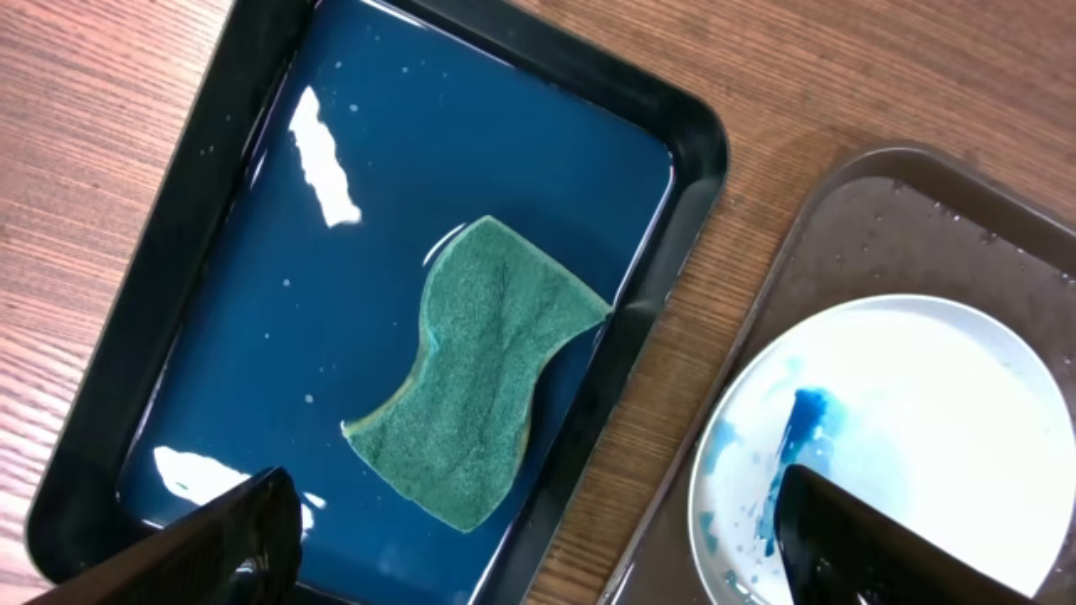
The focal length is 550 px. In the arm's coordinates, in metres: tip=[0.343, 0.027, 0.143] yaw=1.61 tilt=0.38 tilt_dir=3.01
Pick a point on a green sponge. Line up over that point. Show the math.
Green sponge: pixel (506, 308)
Where the gripper would land: (516, 362)
Gap right in the picture ≈ -0.004 m
Gap up in the picture ≈ 0.021 m
Picture right, in the arm's axes = (cos(yaw), sin(yaw)) = (cos(1.61), sin(1.61)) = (-0.039, 0.999)
Picture up, in the arm's axes = (-sin(yaw), cos(yaw)) = (-0.999, -0.039)
Move = gap right * picture right + gap up * picture up = -0.004 * (-0.039, 0.999) + 0.021 * (-0.999, -0.039) = (-0.021, -0.005) m
New position = tip + move = (0.343, 0.027) + (-0.021, -0.005) = (0.322, 0.022) m
Distance to move = sqrt((-0.021)^2 + (-0.005)^2) = 0.022 m
Lined up before the move (within 0.02 m)? 0.022 >= 0.02, so no
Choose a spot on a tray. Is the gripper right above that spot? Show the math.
Tray: pixel (910, 227)
Where the gripper would land: (516, 362)
Gap right in the picture ≈ 0.186 m
Gap up in the picture ≈ 0.058 m
Picture right, in the arm's axes = (cos(yaw), sin(yaw)) = (cos(1.61), sin(1.61)) = (-0.039, 0.999)
Picture up, in the arm's axes = (-sin(yaw), cos(yaw)) = (-0.999, -0.039)
Move = gap right * picture right + gap up * picture up = 0.186 * (-0.039, 0.999) + 0.058 * (-0.999, -0.039) = (-0.065, 0.184) m
New position = tip + move = (0.343, 0.027) + (-0.065, 0.184) = (0.278, 0.211) m
Distance to move = sqrt((-0.065)^2 + 0.184^2) = 0.195 m
Lined up (within 0.02 m)? 0.195 >= 0.02, so no
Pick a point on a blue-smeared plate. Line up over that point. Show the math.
Blue-smeared plate: pixel (898, 395)
Where the gripper would land: (516, 362)
Gap right in the picture ≈ 0.184 m
Gap up in the picture ≈ -0.023 m
Picture right, in the arm's axes = (cos(yaw), sin(yaw)) = (cos(1.61), sin(1.61)) = (-0.039, 0.999)
Picture up, in the arm's axes = (-sin(yaw), cos(yaw)) = (-0.999, -0.039)
Move = gap right * picture right + gap up * picture up = 0.184 * (-0.039, 0.999) + (-0.023) * (-0.999, -0.039) = (0.016, 0.185) m
New position = tip + move = (0.343, 0.027) + (0.016, 0.185) = (0.359, 0.212) m
Distance to move = sqrt(0.016^2 + 0.185^2) = 0.186 m
Lined up before the move (within 0.02 m)? 0.186 >= 0.02, so no
